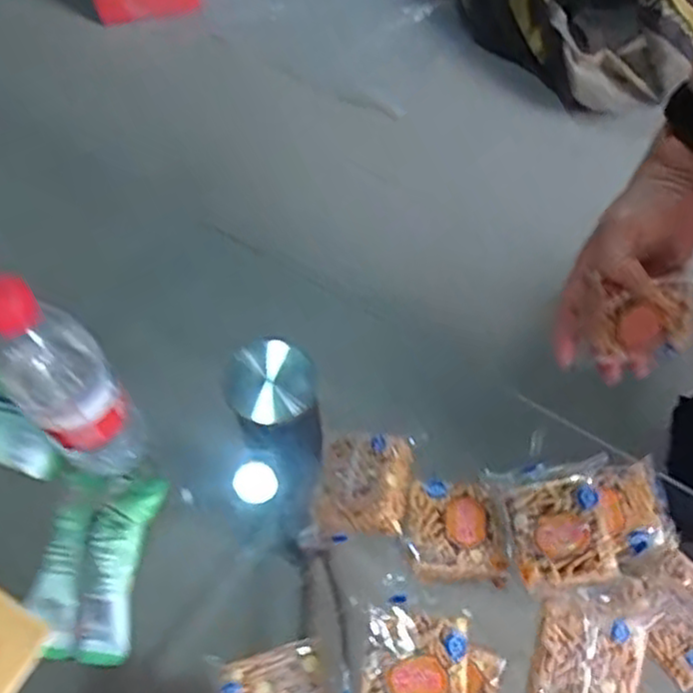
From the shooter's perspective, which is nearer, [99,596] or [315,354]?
[99,596]

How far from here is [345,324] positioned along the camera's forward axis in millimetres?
1580

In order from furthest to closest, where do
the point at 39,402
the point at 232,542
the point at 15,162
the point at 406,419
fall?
the point at 406,419
the point at 15,162
the point at 232,542
the point at 39,402

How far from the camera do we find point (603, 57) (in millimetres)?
1378

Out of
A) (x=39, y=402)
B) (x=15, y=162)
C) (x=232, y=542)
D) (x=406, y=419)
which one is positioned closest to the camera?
(x=39, y=402)

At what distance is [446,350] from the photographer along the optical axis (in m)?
1.633

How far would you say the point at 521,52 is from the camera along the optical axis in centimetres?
156.7

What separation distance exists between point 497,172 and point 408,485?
3.996ft

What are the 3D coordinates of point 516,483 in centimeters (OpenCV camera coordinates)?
(12.1, 9.7, 52.6)

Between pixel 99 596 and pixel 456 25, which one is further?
pixel 456 25

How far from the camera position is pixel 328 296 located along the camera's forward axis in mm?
1570

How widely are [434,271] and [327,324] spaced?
0.271m

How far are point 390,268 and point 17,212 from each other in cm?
76.0

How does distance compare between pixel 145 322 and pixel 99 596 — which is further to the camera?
pixel 145 322

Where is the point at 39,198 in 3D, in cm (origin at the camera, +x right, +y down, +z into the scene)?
(-60.0, -29.0, 144.8)

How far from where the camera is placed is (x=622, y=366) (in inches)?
20.97

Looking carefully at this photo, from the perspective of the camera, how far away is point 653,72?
141.3 cm

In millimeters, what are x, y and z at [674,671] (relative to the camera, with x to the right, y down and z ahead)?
(212, 210, 479)

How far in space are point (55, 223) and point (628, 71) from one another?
115.8 cm

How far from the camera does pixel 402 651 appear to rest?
18.15 inches

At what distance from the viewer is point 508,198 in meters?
1.646

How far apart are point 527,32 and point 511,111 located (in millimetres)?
177

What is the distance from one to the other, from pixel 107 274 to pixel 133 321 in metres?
0.109
